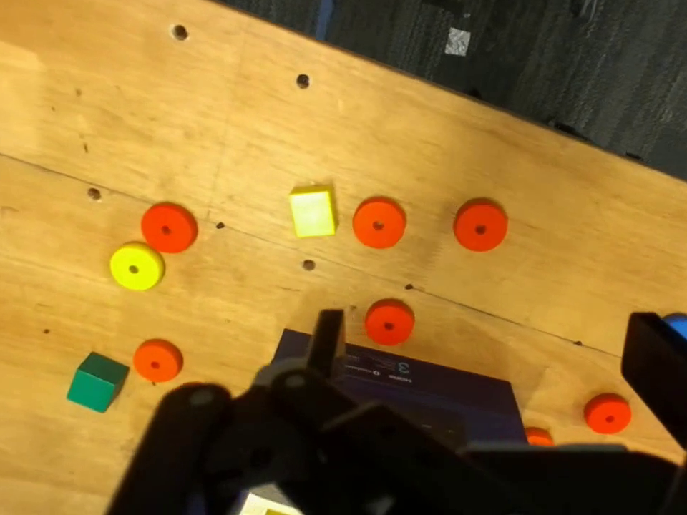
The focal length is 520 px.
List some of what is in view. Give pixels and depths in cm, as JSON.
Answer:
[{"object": "yellow disc", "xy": [137, 267], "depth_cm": 40.0}, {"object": "small yellow block", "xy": [313, 212], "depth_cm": 35.9}, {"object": "green block", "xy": [98, 383], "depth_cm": 43.3}]

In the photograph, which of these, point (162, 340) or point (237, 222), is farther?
point (162, 340)

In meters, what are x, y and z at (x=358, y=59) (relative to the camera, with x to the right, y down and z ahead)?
(0.010, -0.125, 0.331)

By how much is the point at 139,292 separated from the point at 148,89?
0.155 m

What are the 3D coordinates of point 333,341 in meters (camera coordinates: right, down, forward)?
(-0.002, 0.022, 0.135)

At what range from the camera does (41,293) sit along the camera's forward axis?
430mm

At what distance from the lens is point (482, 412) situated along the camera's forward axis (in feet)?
1.253

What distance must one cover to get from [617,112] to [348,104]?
1010mm

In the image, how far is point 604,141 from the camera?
3.775 ft

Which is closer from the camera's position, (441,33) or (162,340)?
(162,340)

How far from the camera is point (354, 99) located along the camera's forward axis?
34.1 cm

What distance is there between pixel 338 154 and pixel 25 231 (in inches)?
9.44

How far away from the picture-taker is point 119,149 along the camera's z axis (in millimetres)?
373

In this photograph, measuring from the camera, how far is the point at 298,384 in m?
0.114

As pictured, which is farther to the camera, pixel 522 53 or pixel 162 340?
pixel 522 53

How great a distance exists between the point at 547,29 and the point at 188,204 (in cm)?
97.5

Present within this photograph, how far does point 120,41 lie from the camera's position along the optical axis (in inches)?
13.51

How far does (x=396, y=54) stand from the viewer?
1.128m
